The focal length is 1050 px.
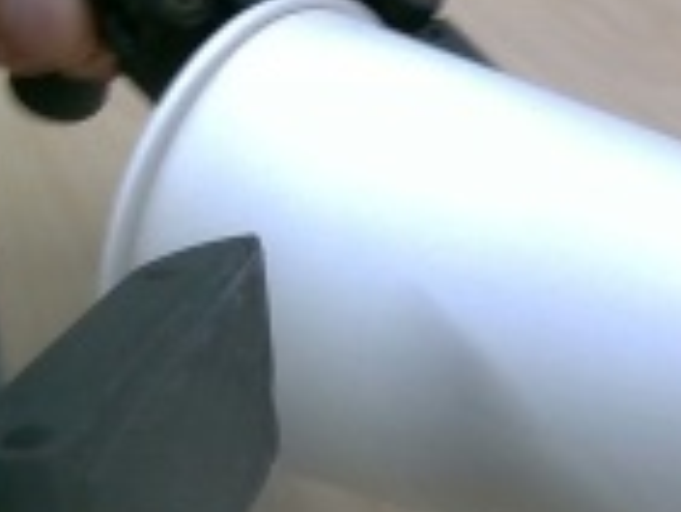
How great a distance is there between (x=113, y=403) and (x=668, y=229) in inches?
2.67

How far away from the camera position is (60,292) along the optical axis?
369 millimetres

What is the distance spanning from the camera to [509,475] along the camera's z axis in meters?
0.126

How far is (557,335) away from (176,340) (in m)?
0.050

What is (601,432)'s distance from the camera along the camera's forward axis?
4.59 inches

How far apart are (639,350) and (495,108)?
0.036m

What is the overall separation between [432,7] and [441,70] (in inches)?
2.29

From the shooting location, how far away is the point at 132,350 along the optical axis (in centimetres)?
8.2

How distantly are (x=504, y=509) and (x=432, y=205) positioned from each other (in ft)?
0.129

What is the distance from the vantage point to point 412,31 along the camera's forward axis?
0.635 feet

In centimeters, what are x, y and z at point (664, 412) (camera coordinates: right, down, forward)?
(3.6, 1.8, 11.2)

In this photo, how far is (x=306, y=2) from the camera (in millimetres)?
147

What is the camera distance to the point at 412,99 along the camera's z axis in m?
0.132

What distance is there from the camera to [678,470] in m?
0.113

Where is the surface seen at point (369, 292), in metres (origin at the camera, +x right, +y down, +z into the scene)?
(0.004, 0.004, 0.126)

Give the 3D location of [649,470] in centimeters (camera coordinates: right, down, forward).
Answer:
(3.5, 2.5, 11.5)

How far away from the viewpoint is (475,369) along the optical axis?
0.122 m

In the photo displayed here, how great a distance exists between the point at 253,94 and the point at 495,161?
3.2cm
